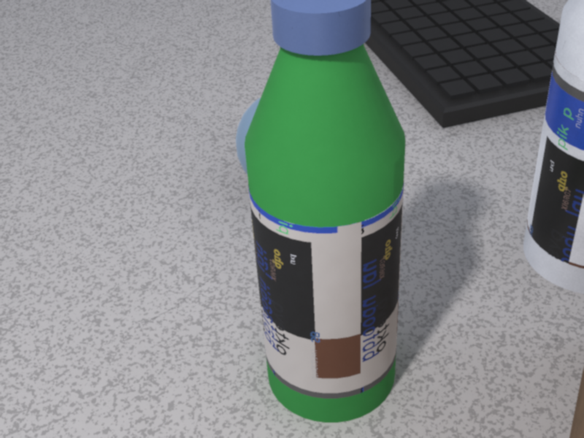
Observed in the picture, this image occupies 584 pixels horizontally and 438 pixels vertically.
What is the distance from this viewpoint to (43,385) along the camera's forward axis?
0.34 meters

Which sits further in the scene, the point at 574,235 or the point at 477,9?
the point at 477,9

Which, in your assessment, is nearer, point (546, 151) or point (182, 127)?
point (546, 151)

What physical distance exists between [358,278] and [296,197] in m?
0.04

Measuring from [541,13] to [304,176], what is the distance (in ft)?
1.31

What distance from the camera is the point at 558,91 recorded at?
33.1 centimetres

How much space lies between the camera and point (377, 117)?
249mm

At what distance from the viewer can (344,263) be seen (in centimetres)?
26.8

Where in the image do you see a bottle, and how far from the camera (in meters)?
(326, 213), 0.255 meters

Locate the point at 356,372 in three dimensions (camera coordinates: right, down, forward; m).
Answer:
(0.025, 0.058, 0.303)

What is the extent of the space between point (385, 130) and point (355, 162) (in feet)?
0.05

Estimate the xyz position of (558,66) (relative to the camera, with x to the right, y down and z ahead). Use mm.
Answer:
(110, -63, 328)

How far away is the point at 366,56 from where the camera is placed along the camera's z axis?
24.8cm

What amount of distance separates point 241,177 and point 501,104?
0.17m

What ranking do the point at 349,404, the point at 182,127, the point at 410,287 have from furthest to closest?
the point at 182,127, the point at 410,287, the point at 349,404

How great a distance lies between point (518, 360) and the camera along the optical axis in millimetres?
340

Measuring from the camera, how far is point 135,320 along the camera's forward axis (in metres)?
0.37

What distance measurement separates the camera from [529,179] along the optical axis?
1.454ft
